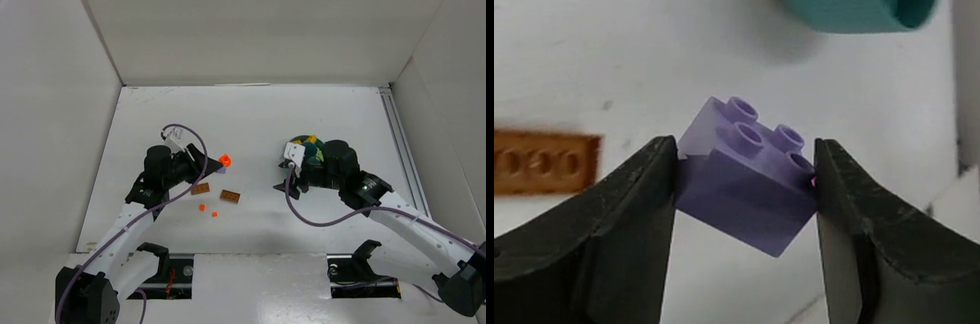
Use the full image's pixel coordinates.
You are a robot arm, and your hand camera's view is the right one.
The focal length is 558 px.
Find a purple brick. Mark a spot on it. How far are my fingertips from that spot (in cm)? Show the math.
Where the fingertips would meet: pixel (742, 150), depth ≈ 14.9 cm
Purple brick: pixel (747, 190), depth ≈ 13.6 cm
Forward = object depth − fingertip depth = 13.6 − 14.9 = -1.3 cm
Right of the fingertips ≈ 0.2 cm
Down from the fingertips ≈ 0.9 cm
Straight-line distance = √(forward² + right² + down²) = √((-1.3)² + 0.2² + 0.9²) = 1.6 cm
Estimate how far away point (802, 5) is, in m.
0.404
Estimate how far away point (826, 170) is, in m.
0.130
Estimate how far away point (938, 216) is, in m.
0.709
